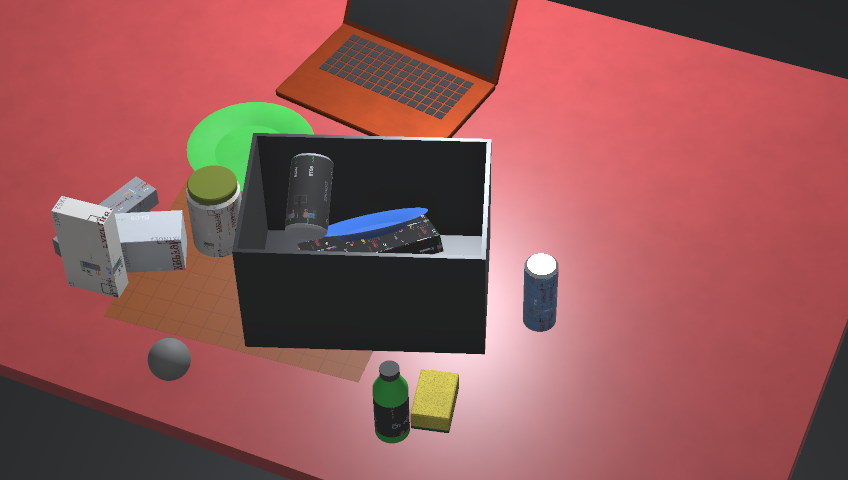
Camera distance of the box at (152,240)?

2.98 m.

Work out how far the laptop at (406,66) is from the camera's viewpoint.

3.35 m.

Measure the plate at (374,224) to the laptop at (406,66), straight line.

0.48 m.

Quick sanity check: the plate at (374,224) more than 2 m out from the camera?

Yes.

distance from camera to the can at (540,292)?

2.85 m.

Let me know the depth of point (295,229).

2.83 m.

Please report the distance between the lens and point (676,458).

2.75 m.

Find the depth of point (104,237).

2.89 m.

